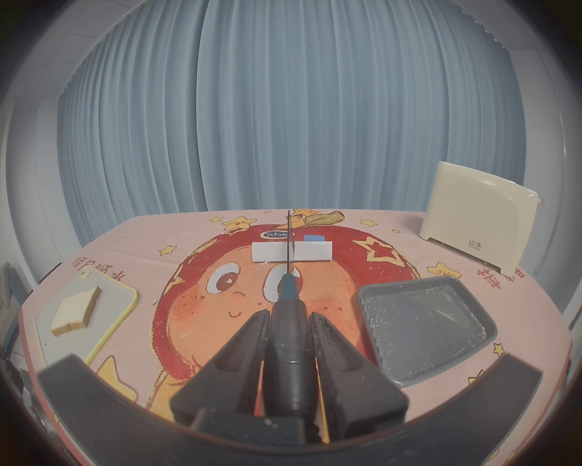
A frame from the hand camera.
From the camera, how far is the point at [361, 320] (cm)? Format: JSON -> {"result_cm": 13.5}
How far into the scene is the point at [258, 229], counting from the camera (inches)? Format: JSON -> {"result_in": 13.0}
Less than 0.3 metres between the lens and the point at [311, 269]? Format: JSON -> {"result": true}
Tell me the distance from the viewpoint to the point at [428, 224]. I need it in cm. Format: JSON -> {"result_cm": 25.3}
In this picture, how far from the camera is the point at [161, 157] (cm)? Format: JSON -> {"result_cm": 84.2}
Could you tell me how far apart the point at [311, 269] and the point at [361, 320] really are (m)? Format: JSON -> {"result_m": 0.094}
